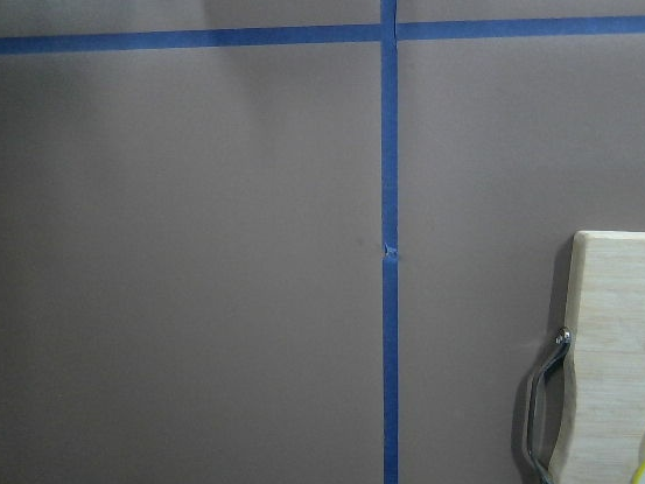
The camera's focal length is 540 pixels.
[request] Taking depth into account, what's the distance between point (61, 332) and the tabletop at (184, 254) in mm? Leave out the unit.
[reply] 96
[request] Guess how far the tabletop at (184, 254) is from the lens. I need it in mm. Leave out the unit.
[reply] 331
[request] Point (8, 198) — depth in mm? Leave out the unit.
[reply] 330
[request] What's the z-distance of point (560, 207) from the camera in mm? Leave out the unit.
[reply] 316
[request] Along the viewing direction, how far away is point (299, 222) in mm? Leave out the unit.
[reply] 324
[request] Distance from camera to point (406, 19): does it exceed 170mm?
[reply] yes
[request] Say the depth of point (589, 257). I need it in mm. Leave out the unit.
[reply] 306
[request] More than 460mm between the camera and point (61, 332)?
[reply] no
